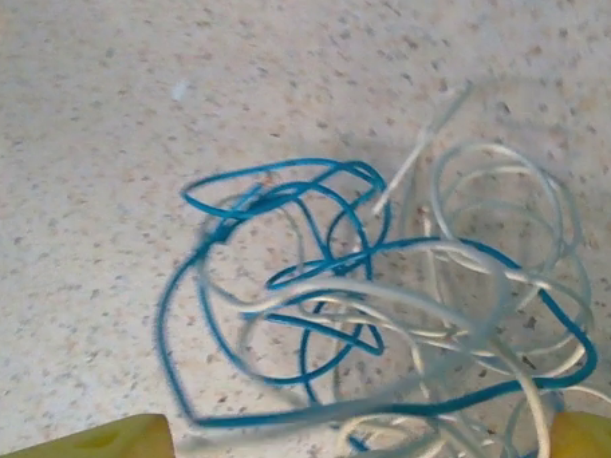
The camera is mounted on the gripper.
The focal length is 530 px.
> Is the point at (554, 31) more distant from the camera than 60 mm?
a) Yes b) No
a) Yes
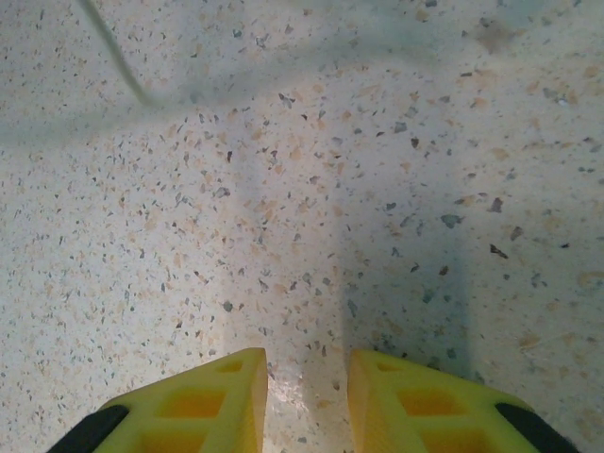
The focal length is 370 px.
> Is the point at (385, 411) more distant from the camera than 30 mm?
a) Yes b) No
a) Yes
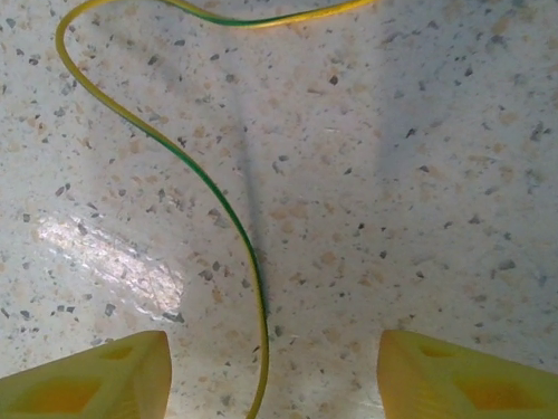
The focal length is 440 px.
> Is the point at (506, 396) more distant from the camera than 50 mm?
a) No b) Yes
b) Yes
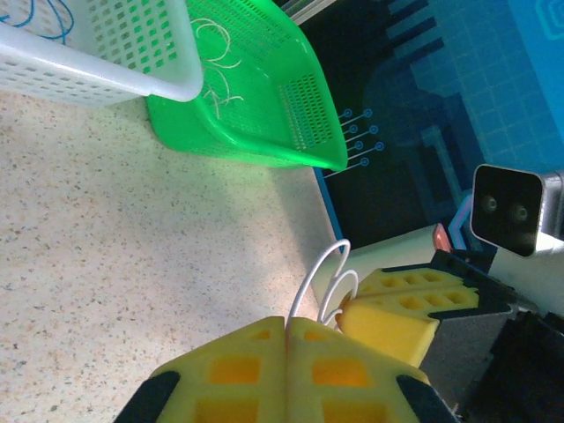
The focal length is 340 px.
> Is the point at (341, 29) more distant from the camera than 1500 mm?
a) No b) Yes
a) No
